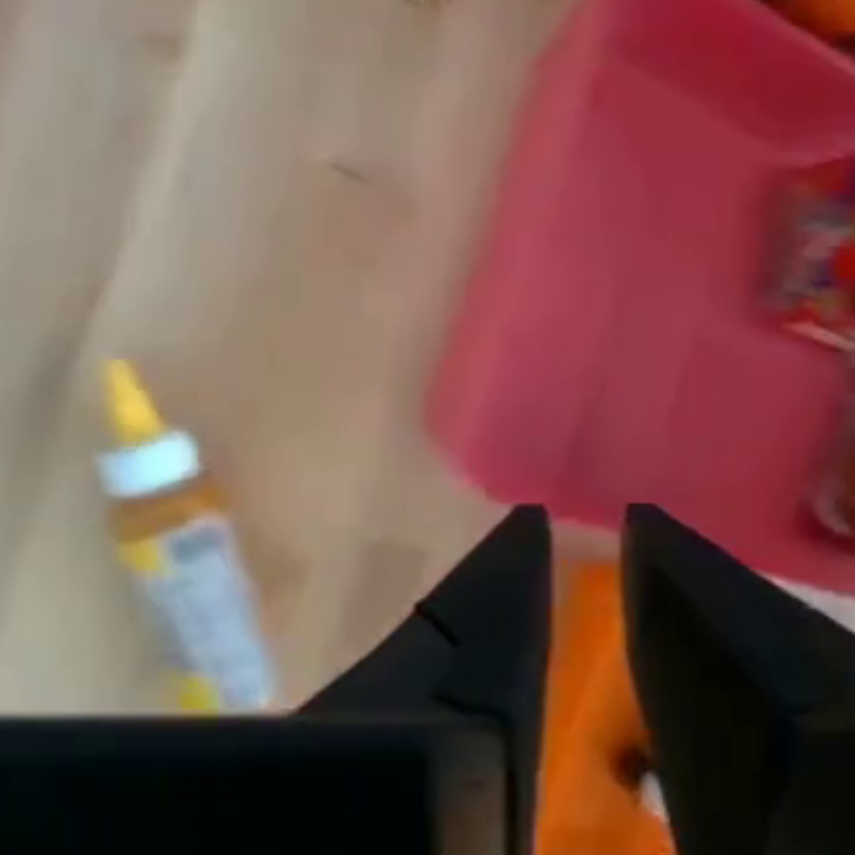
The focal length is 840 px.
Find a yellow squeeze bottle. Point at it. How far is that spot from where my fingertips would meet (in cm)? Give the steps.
Where the fingertips would meet: pixel (603, 545), depth ~ 10.9 cm
Yellow squeeze bottle: pixel (181, 566), depth ~ 25.2 cm
Ahead = object depth - fingertip depth = 25.2 - 10.9 = 14.3 cm
Right of the fingertips ~ -11.4 cm
Down from the fingertips ~ 3.1 cm
Distance = sqrt(ahead**2 + right**2 + down**2) = sqrt(14.3**2 + (-11.4)**2 + 3.1**2) = 18.5 cm
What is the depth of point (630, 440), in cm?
35.2
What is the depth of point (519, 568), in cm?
8.4
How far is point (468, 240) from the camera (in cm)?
31.4
